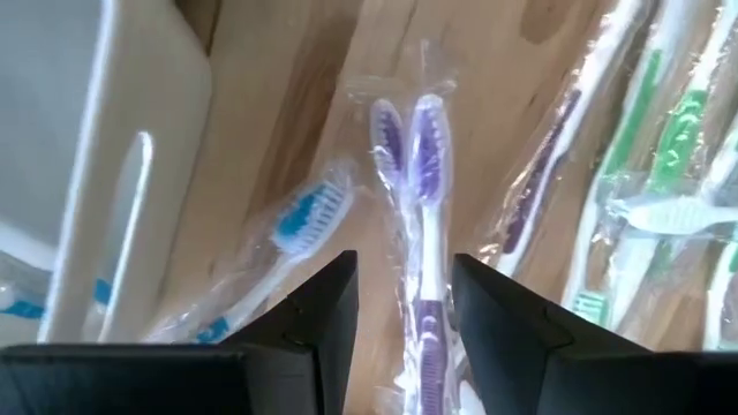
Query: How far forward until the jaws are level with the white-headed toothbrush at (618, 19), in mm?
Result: about 58 mm
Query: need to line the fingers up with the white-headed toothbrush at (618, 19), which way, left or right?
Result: right
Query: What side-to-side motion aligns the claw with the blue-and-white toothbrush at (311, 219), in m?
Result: 0.030 m left
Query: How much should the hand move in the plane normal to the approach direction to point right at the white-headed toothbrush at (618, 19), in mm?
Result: 82 mm right / 76 mm up
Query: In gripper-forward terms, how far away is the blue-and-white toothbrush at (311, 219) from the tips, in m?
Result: about 0.021 m
